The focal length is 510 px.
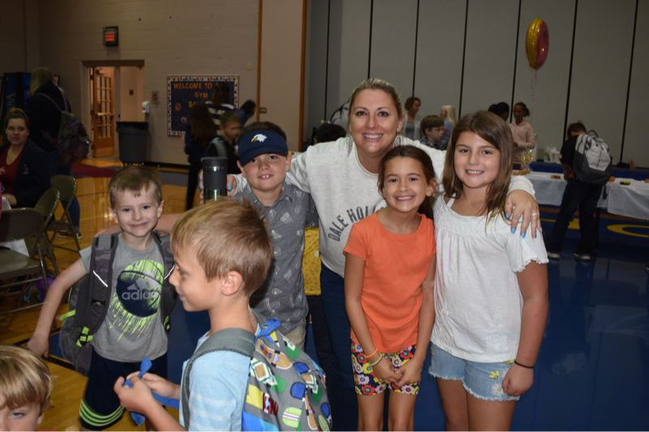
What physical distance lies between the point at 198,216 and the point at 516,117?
29.5 ft

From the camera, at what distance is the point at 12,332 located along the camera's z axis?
367 cm

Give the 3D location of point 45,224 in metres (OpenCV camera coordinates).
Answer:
(-2.15, 0.07, 3.96)

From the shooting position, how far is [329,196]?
213 centimetres

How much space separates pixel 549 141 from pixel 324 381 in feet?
34.2

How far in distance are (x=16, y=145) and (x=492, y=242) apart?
4.28 m

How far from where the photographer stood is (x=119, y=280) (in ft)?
6.75

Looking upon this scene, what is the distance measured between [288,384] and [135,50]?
1440 centimetres

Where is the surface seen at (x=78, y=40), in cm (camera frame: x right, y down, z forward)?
(-702, -502, 1467)

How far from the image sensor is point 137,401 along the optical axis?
117 centimetres

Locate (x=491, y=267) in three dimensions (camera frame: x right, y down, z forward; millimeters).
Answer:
(555, 170, 1715)

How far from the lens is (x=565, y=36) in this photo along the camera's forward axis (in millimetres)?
10141

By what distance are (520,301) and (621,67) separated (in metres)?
10.0

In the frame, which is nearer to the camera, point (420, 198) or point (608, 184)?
point (420, 198)

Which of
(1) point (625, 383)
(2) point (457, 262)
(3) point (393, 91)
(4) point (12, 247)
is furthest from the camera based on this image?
(4) point (12, 247)

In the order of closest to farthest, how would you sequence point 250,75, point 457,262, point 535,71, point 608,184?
1. point 457,262
2. point 608,184
3. point 535,71
4. point 250,75

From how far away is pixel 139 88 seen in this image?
1459cm

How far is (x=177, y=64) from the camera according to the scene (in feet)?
43.2

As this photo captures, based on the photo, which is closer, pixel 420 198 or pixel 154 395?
pixel 154 395

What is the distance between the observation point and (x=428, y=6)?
1107 centimetres

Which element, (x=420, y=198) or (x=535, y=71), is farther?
(x=535, y=71)

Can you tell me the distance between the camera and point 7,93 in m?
14.2

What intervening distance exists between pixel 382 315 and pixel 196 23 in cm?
1246
